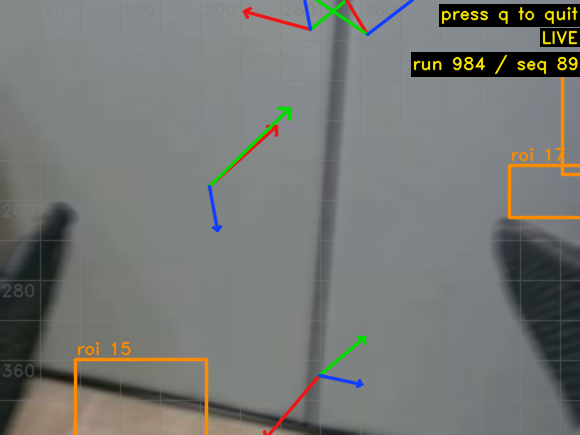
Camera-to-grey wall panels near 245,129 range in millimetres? 721 mm.
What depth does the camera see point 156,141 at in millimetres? 737 mm.
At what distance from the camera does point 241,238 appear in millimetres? 756 mm.
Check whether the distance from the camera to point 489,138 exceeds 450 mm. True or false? True.
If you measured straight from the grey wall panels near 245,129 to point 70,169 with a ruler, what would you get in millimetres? 283 mm.
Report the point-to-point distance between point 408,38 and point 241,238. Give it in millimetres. 310 mm.
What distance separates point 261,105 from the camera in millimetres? 711 mm.
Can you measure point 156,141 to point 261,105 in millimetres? 162 mm.
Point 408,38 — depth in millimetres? 672 mm.
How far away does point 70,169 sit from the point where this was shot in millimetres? 760 mm.
